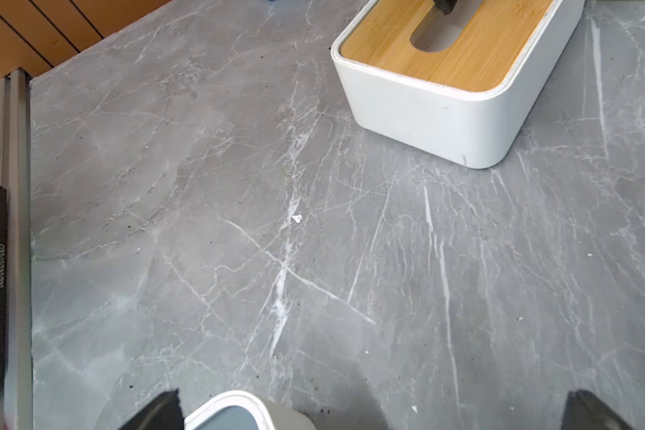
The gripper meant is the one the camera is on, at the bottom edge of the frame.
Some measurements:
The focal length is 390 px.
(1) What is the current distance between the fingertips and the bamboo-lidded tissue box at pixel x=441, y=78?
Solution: About 18.3 centimetres
